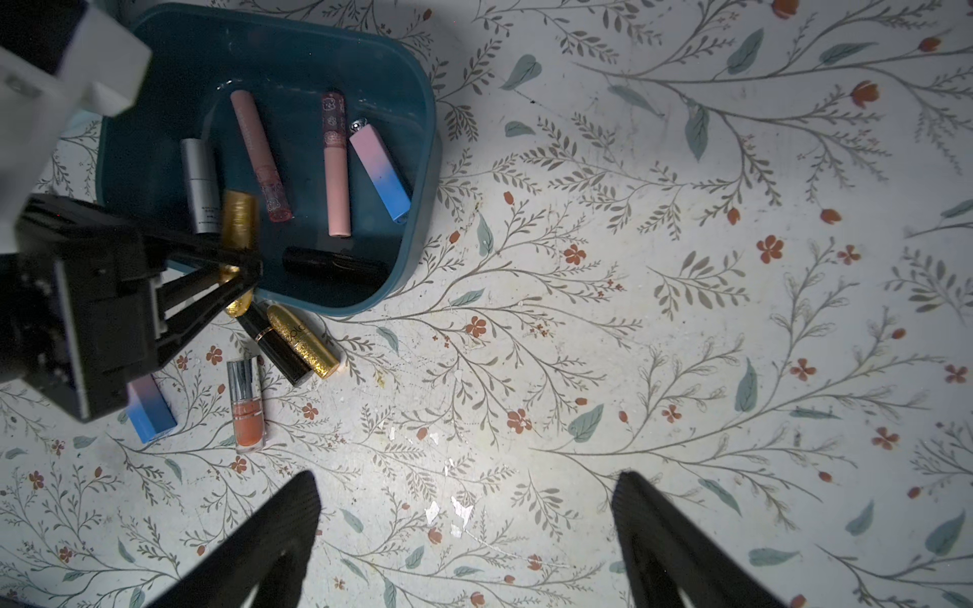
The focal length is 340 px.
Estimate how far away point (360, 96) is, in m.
0.266
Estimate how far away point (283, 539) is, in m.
0.078
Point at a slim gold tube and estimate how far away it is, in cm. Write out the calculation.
Location: (309, 347)
Opposite edges: (269, 306), (333, 372)
Size in the image = √((333 − 269)² + (372 − 306)²) = 92 px
True size ≈ 7.3 cm
Distance = focal length × true size ÷ size in the image = 340 × 7.3 ÷ 92 = 27.0 cm
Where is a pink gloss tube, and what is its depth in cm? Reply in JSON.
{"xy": [255, 138], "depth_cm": 27.3}
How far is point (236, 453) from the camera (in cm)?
31.2
